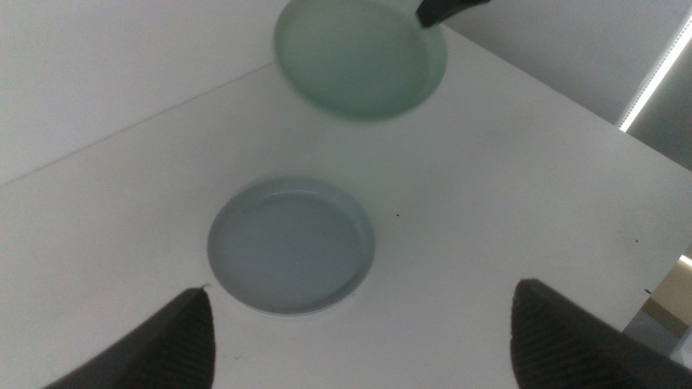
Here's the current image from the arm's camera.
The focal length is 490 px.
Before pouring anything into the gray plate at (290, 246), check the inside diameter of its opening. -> Approximately 16.9 cm
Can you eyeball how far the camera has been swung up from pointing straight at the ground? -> Approximately 39°
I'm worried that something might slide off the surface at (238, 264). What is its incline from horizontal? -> Approximately 3°
